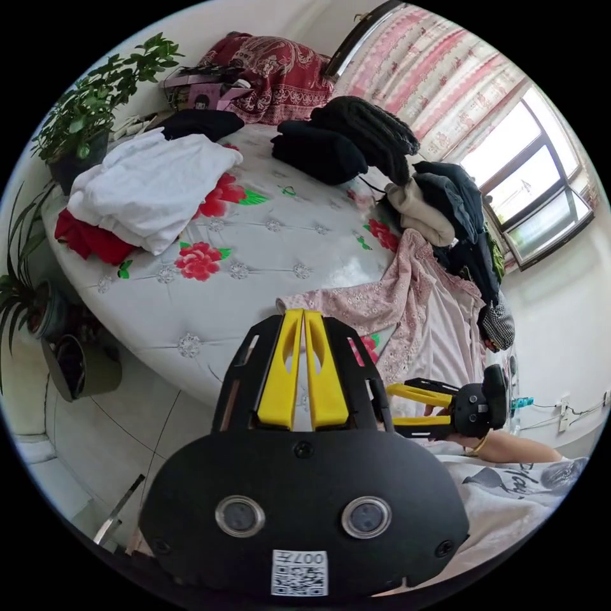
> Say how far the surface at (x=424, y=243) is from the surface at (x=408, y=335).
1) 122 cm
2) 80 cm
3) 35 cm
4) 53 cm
3
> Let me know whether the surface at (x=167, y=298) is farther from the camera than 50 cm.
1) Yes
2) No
2
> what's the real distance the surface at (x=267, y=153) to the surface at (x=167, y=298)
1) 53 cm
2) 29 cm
1
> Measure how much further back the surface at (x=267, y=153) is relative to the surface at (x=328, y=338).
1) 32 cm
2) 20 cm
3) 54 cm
1
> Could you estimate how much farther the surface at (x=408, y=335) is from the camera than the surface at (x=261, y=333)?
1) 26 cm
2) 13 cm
1
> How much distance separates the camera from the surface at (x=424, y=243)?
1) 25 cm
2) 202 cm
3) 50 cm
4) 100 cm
3
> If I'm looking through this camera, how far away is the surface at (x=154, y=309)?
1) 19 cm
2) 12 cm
1
